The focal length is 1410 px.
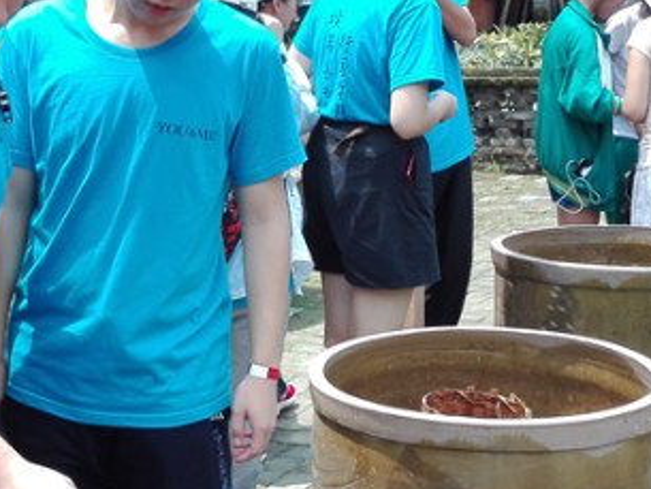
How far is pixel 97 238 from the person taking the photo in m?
2.42

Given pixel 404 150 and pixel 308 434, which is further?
pixel 308 434

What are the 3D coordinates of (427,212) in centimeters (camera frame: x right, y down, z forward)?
(31, -10, 430)

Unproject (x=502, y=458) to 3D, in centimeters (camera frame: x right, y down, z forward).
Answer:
(35, 43, 284)

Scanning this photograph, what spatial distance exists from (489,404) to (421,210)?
1.12m

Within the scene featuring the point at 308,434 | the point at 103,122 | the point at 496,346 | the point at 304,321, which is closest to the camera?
the point at 103,122

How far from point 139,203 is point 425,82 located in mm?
1675

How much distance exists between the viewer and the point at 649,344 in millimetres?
4268

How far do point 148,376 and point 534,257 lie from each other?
8.39 feet

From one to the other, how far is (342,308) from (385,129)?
24.9 inches

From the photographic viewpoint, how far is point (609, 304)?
4255 mm

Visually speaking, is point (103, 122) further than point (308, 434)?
No

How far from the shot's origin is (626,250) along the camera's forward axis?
5.02 m

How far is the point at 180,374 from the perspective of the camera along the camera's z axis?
2455 millimetres

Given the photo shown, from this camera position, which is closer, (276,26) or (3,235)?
(3,235)

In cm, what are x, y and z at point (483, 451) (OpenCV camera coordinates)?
(31, 41, 284)

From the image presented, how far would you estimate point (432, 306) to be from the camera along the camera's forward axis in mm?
4865

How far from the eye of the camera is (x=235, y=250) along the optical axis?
398 cm

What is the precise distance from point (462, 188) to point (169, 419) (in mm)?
2371

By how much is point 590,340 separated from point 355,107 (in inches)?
41.6

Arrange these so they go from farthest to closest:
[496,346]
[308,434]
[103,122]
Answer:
1. [308,434]
2. [496,346]
3. [103,122]

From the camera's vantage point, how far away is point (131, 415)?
2.42 meters

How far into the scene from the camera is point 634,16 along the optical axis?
622cm
